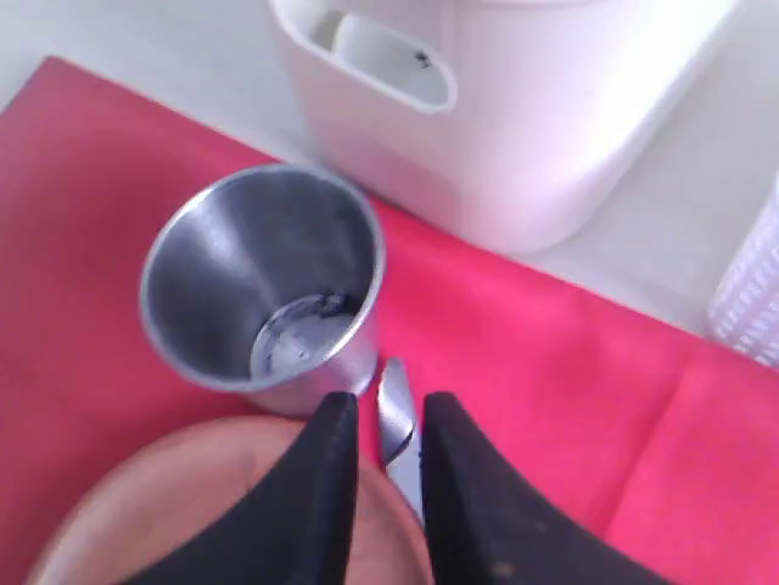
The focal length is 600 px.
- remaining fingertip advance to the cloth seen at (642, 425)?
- The cloth seen at (642, 425) is 3.5 inches ahead.
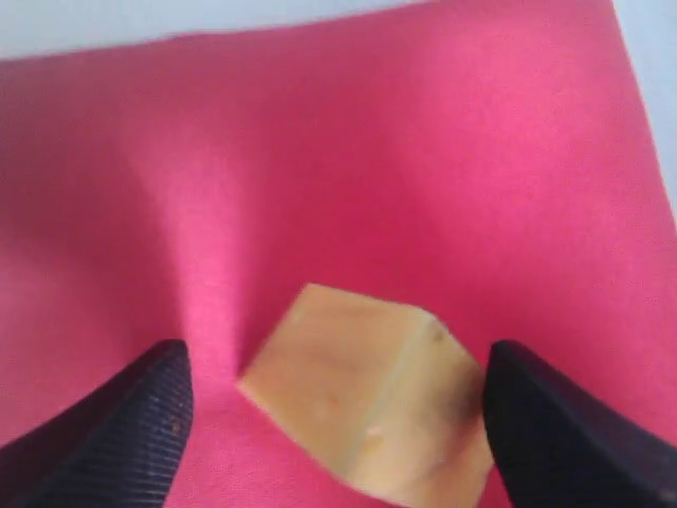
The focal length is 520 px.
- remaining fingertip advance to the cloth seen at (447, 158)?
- The cloth seen at (447, 158) is 1.8 inches ahead.
